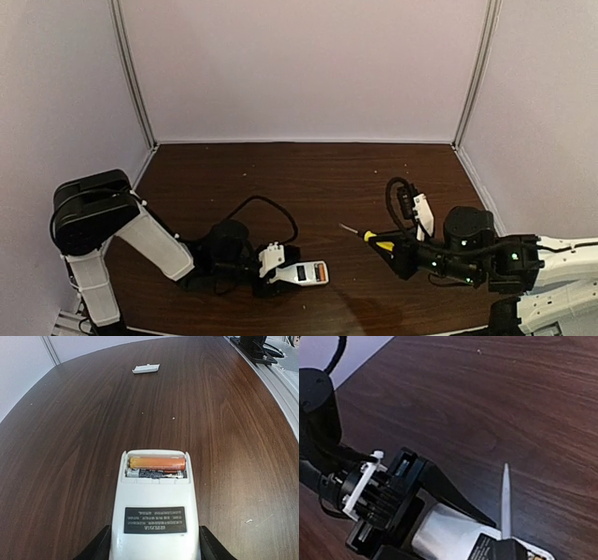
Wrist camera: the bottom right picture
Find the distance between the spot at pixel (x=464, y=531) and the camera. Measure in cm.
31
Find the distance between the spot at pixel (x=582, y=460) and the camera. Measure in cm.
34
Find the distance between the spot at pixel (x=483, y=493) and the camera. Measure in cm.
38
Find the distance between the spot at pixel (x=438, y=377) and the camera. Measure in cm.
57
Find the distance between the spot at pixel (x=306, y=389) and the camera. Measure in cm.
28
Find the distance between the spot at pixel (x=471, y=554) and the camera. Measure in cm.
30
